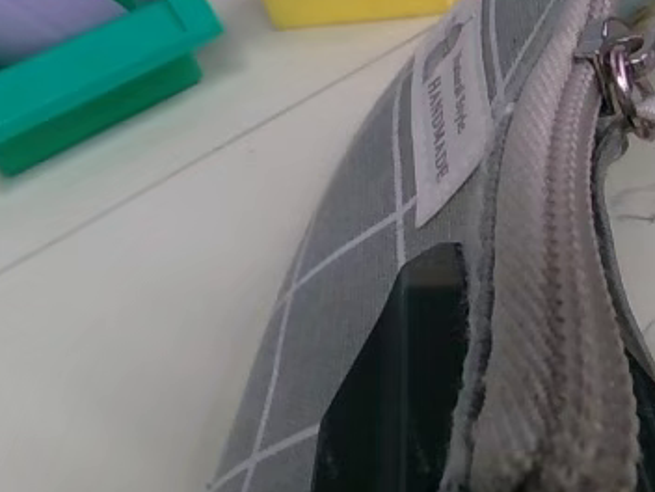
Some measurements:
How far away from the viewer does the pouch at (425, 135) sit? 0.136 m.
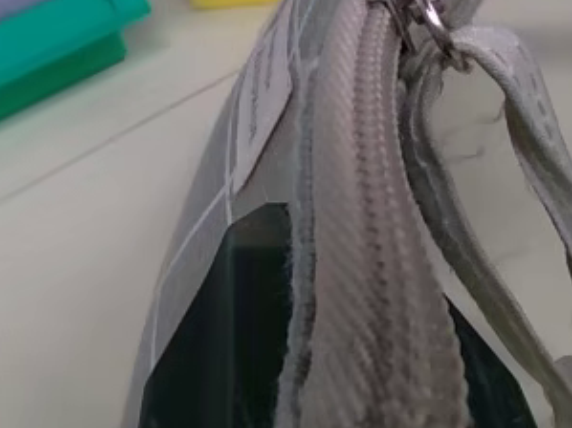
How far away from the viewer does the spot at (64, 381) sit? 0.193 m.
